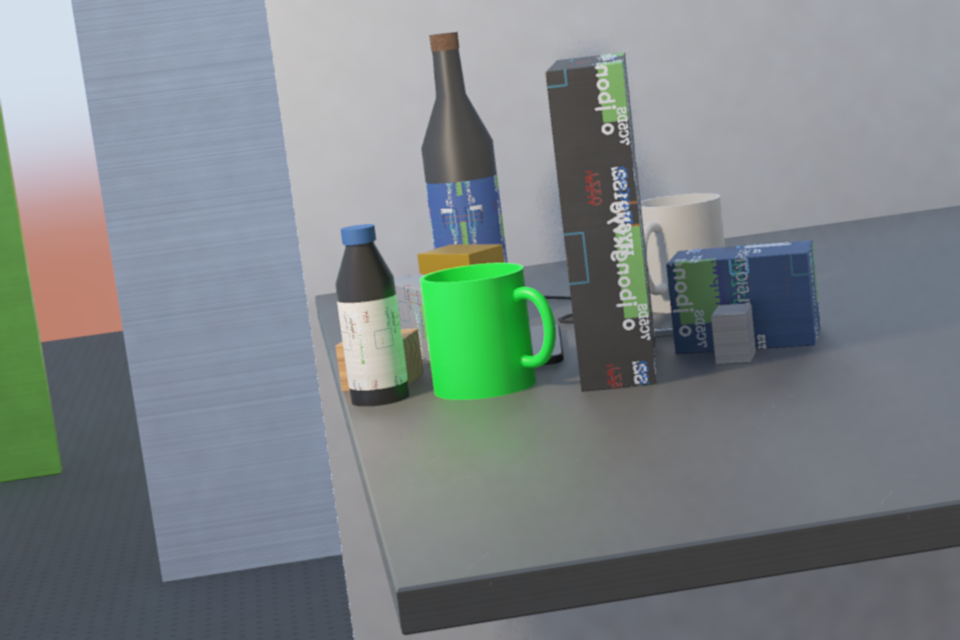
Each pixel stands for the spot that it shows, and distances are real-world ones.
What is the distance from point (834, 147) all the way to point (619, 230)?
0.851m

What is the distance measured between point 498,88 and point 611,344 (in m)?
0.756

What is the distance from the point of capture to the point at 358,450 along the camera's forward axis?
145.2cm

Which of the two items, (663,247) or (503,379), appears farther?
(663,247)

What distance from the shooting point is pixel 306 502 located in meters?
3.352

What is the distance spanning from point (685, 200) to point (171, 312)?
1.555 metres

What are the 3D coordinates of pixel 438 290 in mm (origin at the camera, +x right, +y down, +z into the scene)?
(-35, -25, 1569)

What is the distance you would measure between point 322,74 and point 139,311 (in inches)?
45.94

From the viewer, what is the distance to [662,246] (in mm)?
1844

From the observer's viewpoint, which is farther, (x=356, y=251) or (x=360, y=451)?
(x=356, y=251)

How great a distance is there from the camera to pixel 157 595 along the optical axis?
3280mm

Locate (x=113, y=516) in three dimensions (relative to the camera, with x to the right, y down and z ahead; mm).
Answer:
(-765, 410, 3848)

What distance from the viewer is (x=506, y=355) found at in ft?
5.165

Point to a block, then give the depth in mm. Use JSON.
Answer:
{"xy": [733, 334], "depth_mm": 1583}

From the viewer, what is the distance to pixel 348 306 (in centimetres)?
158.5

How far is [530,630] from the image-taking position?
235.0cm

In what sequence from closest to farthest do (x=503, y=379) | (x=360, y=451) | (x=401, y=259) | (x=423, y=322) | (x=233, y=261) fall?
(x=360, y=451)
(x=503, y=379)
(x=423, y=322)
(x=401, y=259)
(x=233, y=261)

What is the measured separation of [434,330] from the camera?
1.584 metres
